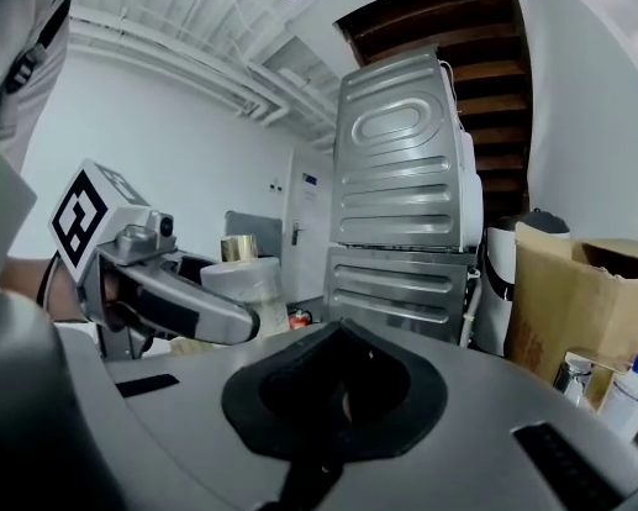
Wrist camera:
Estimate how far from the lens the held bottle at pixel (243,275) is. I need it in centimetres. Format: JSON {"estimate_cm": 12.4}
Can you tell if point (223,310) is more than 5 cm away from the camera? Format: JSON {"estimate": true}
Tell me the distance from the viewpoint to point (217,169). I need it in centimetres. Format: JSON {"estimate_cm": 163.1}
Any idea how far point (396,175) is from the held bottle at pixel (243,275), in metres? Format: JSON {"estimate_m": 0.583}
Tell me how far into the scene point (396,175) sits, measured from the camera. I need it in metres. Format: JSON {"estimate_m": 0.540}
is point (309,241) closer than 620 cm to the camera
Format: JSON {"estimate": true}
